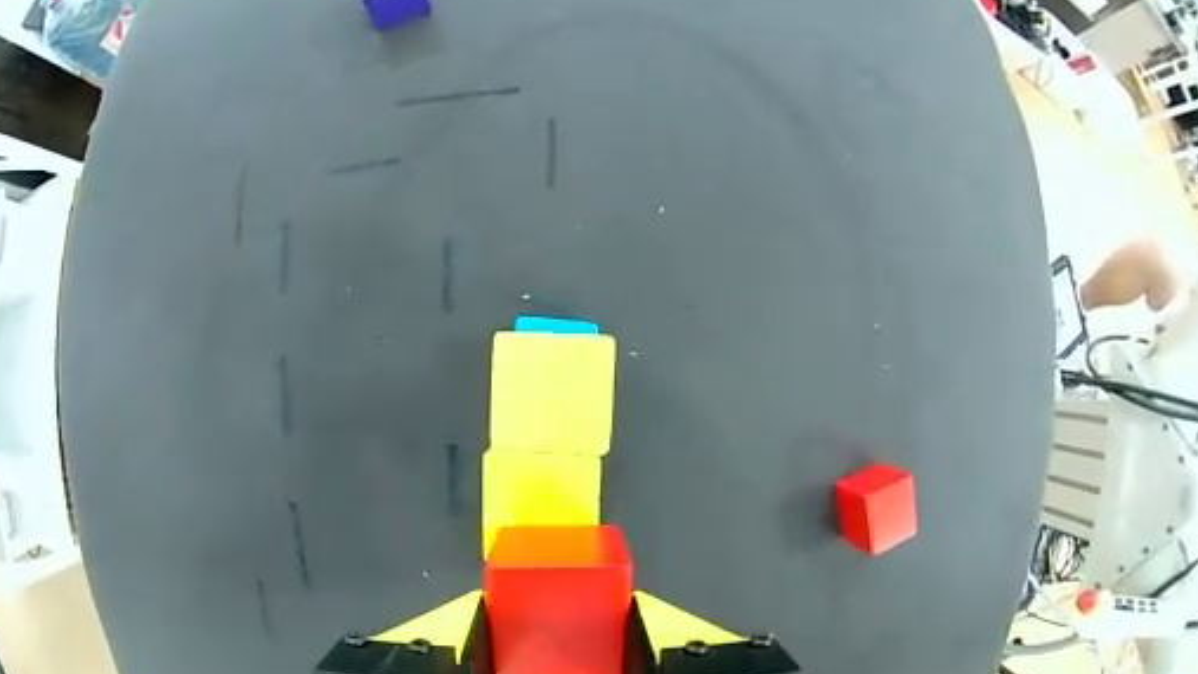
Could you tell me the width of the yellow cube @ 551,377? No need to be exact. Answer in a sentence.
It measures about 30 mm.
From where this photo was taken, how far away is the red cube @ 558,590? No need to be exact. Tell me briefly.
Maybe 101 mm.
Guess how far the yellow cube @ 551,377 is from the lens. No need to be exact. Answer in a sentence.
I'd estimate 123 mm.
